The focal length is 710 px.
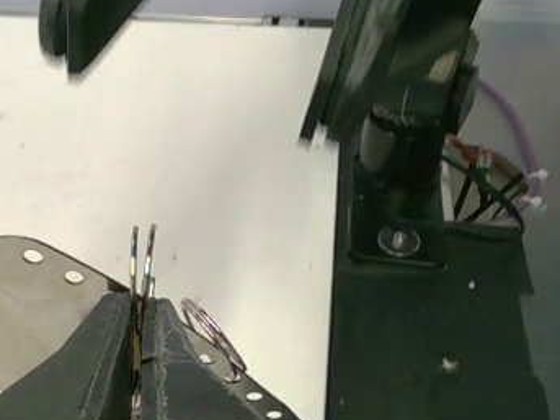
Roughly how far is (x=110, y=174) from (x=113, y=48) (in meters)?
0.201

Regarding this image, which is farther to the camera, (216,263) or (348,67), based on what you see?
(216,263)

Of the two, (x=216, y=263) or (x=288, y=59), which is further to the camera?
(x=288, y=59)

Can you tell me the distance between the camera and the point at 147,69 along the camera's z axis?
713 millimetres

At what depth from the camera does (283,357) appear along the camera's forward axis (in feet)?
1.565

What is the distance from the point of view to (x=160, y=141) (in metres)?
0.632

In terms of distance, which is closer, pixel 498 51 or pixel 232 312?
pixel 232 312

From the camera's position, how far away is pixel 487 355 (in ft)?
1.588

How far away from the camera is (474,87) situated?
51.0cm

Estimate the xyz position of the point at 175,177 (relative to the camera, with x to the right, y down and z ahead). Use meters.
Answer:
(-0.090, -0.028, 0.599)

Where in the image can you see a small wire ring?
(142, 259)

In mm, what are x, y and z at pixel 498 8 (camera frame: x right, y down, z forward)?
(229, -215, 808)

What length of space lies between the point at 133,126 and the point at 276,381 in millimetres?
295

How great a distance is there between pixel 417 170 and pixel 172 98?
25.0 cm

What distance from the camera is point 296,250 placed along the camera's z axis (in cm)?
54.6

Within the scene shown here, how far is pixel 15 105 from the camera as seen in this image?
0.665m

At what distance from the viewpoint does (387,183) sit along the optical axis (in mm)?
570

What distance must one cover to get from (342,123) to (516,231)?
0.475 m
